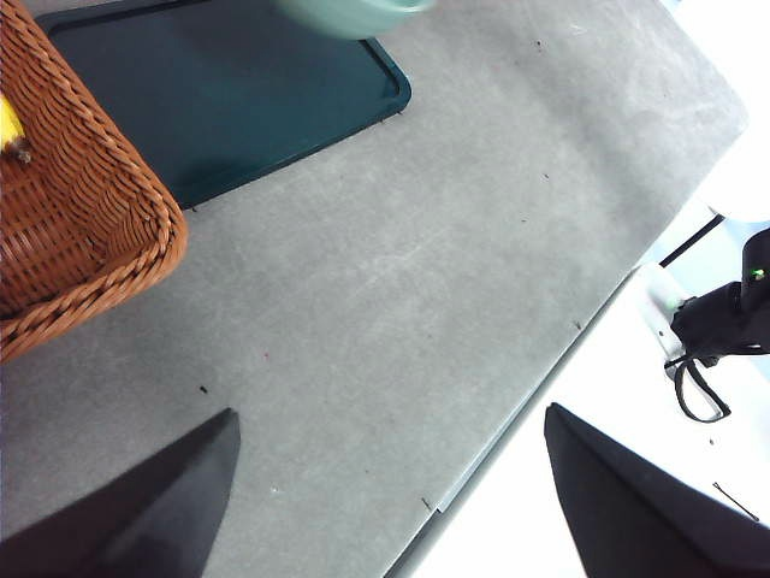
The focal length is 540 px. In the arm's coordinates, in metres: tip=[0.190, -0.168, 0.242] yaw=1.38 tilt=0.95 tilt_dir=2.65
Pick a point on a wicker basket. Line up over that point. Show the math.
Wicker basket: at (94, 231)
Going straight down, the gripper lands at: (241, 534)
Gap right in the image ≈ -0.109 m
Gap up in the image ≈ 0.153 m
Image right, in the arm's axes = (cos(yaw), sin(yaw)) = (cos(1.38), sin(1.38)) = (0.190, 0.982)
Image up, in the arm's axes = (-sin(yaw), cos(yaw)) = (-0.982, 0.190)
Move = gap right × image right + gap up × image up = -0.109 × (0.190, 0.982) + 0.153 × (-0.982, 0.190) = (-0.171, -0.078) m
Target = tip + move = (0.190, -0.168) + (-0.171, -0.078) = (0.019, -0.246) m
Length of the move = √((-0.171)² + (-0.078)²) = 0.188 m
Lined up to begin with (within 0.02 m)? 0.188 ≥ 0.02, so no
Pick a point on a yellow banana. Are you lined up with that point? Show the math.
Yellow banana: at (15, 143)
Going straight down, the gripper lands at: (241, 534)
Gap right in the image ≈ -0.151 m
Gap up in the image ≈ 0.176 m
Image right, in the arm's axes = (cos(yaw), sin(yaw)) = (cos(1.38), sin(1.38)) = (0.190, 0.982)
Image up, in the arm's axes = (-sin(yaw), cos(yaw)) = (-0.982, 0.190)
Move = gap right × image right + gap up × image up = -0.151 × (0.190, 0.982) + 0.176 × (-0.982, 0.190) = (-0.202, -0.115) m
Target = tip + move = (0.190, -0.168) + (-0.202, -0.115) = (-0.012, -0.283) m
Length of the move = √((-0.202)² + (-0.115)²) = 0.232 m
Lined up (within 0.02 m)? 0.232 ≥ 0.02, so no
